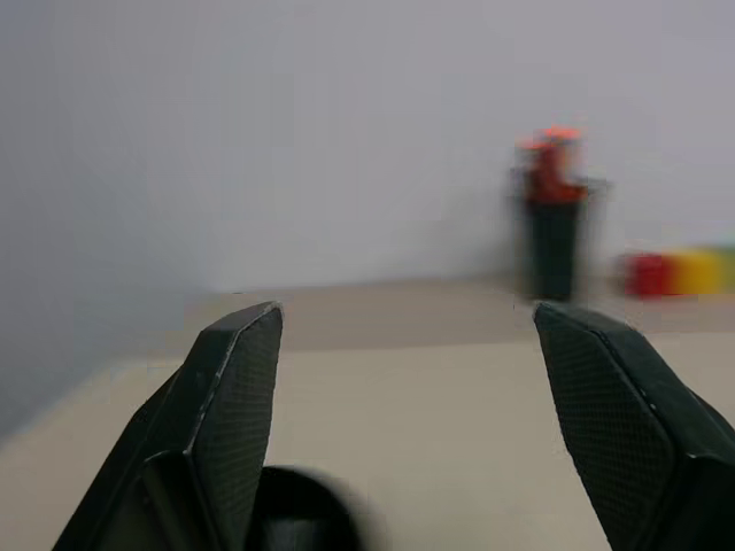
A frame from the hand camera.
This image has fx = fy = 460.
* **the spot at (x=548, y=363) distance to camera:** 0.10m
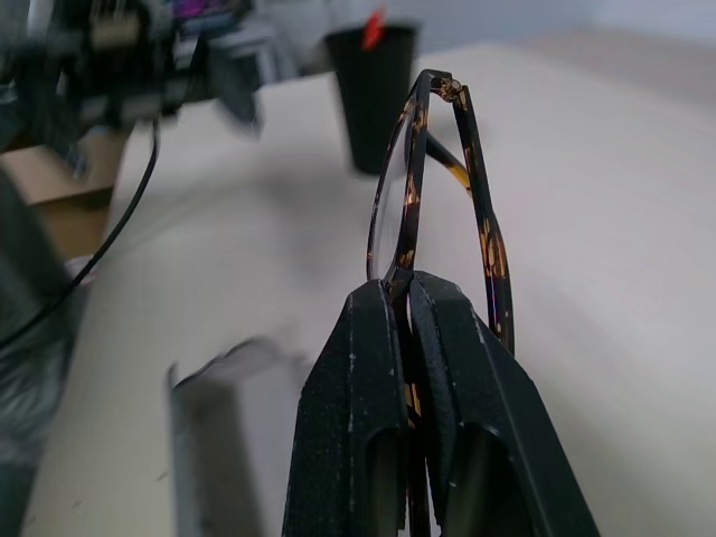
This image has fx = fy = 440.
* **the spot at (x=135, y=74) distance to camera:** 0.21m
